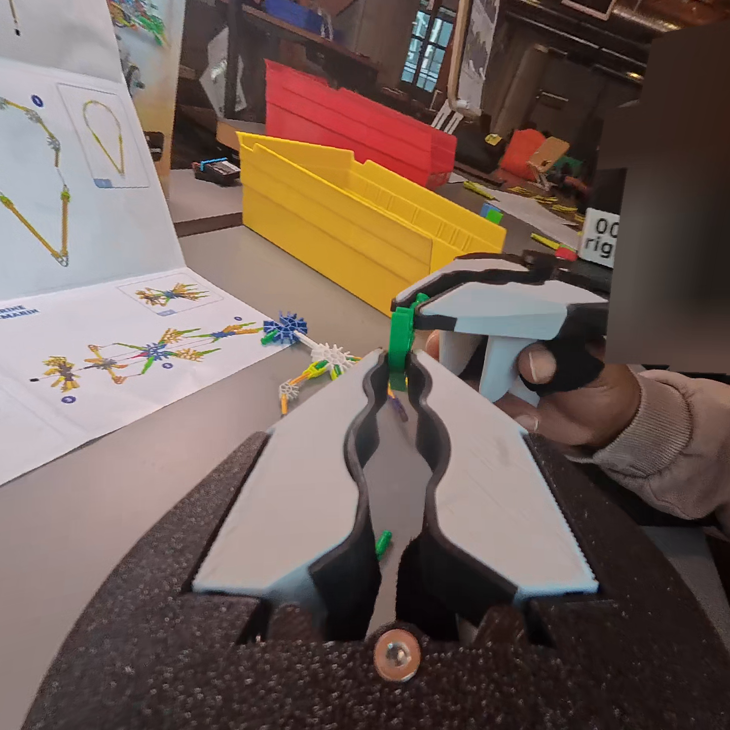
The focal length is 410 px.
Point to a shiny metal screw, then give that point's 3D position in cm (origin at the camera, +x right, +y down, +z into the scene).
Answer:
(396, 656), at (0.4, 3.7, 4.9)

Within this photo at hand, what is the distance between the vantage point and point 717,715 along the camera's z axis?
0.04 meters

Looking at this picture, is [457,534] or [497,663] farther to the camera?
[457,534]

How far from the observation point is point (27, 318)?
1.009 feet

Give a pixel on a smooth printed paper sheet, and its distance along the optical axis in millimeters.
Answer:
(49, 373), 272 millimeters

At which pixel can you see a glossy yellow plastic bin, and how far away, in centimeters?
(339, 220), 45.8 centimeters

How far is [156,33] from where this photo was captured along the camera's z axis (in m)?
0.44

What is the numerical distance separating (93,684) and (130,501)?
0.18 m

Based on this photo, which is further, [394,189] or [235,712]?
[394,189]

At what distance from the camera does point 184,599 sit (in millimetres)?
63

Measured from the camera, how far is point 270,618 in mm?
60

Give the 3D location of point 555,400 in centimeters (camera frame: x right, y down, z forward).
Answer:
(11.8, 2.3, 23.6)

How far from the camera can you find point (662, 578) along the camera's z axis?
0.06m

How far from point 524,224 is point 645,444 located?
0.76 m

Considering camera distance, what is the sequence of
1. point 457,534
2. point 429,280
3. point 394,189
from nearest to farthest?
point 457,534 → point 429,280 → point 394,189

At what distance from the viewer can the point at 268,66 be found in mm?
673

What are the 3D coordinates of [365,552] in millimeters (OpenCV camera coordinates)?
(1, 35, 72)

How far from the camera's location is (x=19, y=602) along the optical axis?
169 millimetres

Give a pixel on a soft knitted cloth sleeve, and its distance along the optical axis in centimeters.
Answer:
(697, 447), 26.0 centimeters

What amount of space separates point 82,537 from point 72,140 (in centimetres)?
29.3

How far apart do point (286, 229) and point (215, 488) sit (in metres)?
0.48
